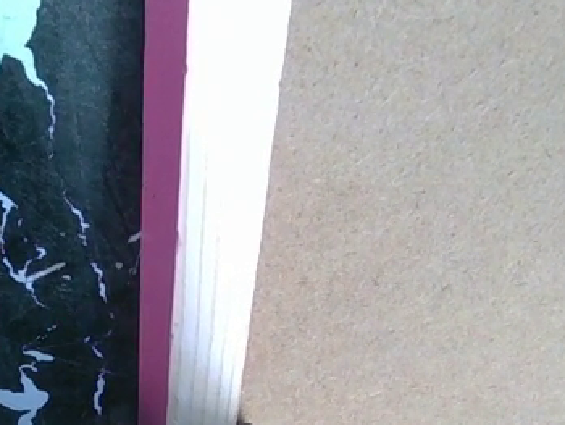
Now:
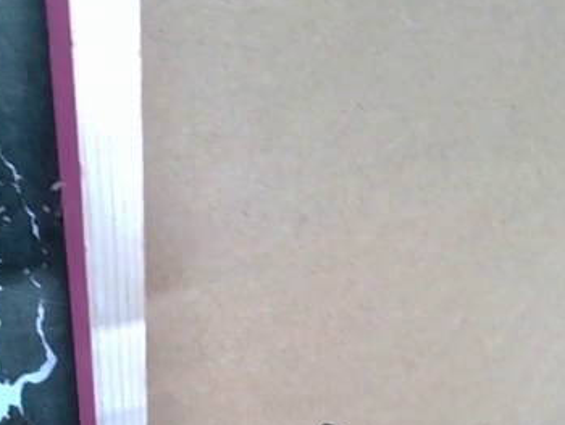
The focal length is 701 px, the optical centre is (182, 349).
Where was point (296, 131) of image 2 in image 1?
[459, 182]
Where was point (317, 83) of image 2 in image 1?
[499, 120]
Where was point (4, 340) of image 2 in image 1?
[51, 416]
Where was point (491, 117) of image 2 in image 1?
out of view
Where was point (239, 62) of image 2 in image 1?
[404, 91]
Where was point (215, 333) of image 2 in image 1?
[315, 419]
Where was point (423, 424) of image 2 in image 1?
out of view
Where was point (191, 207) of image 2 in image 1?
[309, 275]
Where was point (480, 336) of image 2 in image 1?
out of view
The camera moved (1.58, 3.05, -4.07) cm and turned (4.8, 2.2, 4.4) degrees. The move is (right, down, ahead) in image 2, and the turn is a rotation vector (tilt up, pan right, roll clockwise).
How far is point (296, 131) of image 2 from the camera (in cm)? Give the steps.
In image 1: (459, 182)
Lens distortion: small
With the camera's turn undone = (459, 182) rotated by (-4.8, -2.2, -4.4) degrees = (413, 226)
Shift in x = 413 − 296 = 117 px
Pixels from centre = 413 − 182 = 231 px
Depth = (focal length × move right − pixels from centre × move ahead) / shift = (701 × 1.58 − 231 × (-4.07)) / 117 = (1107.58 − (-940.17)) / 117 = 2047.75 / 117 = 17.5 cm
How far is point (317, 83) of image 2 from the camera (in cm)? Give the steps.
In image 1: (499, 120)
Lens distortion: small
With the camera's turn undone = (499, 120) rotated by (-4.8, -2.2, -4.4) degrees = (444, 165)
Shift in x = 444 − 317 = 127 px
Pixels from centre = 444 − 182 = 262 px
Depth = (focal length × move right − pixels from centre × move ahead) / shift = (701 × 1.58 − 262 × (-4.07)) / 127 = (1107.58 − (-1066.34)) / 127 = 2173.92 / 127 = 17.1 cm
